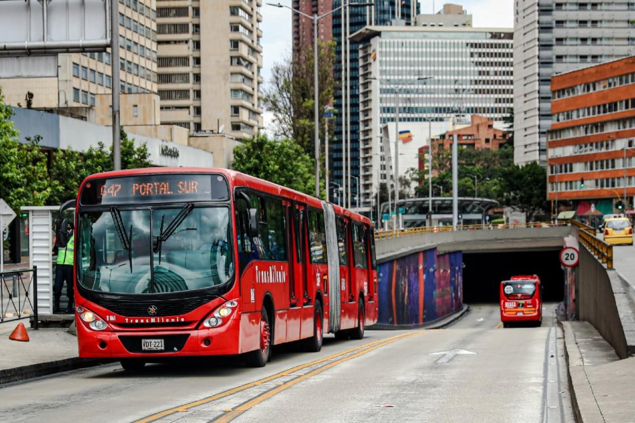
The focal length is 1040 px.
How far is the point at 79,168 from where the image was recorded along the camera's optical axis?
54812mm

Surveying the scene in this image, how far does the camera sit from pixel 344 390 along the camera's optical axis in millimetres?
13062

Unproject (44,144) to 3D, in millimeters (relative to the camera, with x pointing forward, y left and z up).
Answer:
(54969, 14418, 3555)

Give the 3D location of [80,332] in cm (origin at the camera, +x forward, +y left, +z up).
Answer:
(1547, 352, -180)

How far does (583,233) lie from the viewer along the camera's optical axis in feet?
161

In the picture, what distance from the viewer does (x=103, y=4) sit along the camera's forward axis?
19.8 m

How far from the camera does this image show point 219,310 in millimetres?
15086

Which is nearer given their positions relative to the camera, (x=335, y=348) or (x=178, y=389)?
(x=178, y=389)

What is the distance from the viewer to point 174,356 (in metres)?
15.7

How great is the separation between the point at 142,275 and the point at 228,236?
137 cm

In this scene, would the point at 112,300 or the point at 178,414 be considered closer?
the point at 178,414

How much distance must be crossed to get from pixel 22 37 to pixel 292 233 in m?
6.47

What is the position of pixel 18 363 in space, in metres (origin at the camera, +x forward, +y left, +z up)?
(16.03, 4.60, -2.34)

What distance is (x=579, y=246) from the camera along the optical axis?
4912 centimetres

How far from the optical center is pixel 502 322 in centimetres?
6281

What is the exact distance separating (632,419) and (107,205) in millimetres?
8942

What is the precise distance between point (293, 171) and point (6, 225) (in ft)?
151

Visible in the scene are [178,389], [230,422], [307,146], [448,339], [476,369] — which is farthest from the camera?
[307,146]

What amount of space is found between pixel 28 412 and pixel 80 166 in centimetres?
4507

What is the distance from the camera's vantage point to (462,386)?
13.5m

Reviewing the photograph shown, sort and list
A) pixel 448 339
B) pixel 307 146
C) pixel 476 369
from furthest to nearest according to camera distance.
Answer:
pixel 307 146 > pixel 448 339 > pixel 476 369

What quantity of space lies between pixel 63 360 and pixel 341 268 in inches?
356

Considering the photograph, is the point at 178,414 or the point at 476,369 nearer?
the point at 178,414
